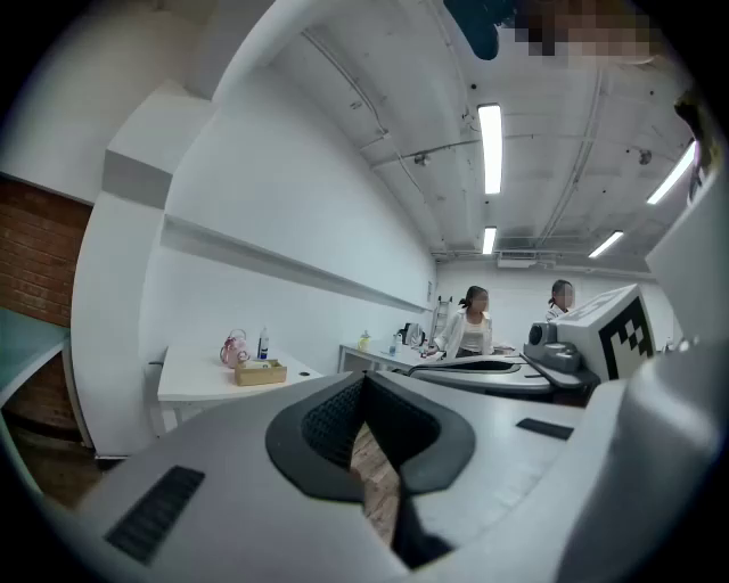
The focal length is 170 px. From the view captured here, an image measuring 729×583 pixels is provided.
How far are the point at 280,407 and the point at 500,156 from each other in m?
2.35

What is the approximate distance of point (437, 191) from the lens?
2.57 m

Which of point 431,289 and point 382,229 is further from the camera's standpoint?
point 431,289

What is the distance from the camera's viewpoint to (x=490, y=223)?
119.94 inches

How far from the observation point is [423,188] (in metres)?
2.57

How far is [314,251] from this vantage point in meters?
1.39

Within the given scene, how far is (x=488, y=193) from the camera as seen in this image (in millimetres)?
1753

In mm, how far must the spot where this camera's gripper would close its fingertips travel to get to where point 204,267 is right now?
1259

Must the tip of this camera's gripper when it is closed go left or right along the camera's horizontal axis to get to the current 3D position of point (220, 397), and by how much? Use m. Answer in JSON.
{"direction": "left", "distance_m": 0.545}

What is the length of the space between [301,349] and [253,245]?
0.97 meters

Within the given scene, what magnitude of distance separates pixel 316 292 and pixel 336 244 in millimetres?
495

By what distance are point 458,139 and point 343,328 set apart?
2682 mm

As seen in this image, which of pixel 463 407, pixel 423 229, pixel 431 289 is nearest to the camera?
pixel 463 407

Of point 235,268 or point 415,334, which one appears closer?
point 235,268

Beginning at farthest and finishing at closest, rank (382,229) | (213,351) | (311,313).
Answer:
(382,229) > (311,313) > (213,351)

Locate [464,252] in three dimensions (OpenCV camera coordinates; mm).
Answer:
(2600, -968, 4039)

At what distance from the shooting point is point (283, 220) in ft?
3.71

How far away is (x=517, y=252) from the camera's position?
3292 millimetres

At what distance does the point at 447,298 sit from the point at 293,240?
455.3 cm

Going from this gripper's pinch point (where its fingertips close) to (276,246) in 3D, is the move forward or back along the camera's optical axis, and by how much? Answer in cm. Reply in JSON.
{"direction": "forward", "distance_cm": 99.4}

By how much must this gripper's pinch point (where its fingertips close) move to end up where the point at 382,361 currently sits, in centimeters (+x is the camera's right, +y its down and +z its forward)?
(16.7, 63.3, 144.7)

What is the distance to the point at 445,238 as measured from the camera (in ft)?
13.02

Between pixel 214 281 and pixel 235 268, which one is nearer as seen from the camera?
pixel 214 281

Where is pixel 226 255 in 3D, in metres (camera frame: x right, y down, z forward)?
(-0.913, -0.225, 0.955)

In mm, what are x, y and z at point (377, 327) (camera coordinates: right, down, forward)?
(208, 571, 2541)

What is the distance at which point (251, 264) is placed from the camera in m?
1.10

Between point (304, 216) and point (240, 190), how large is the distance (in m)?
0.52
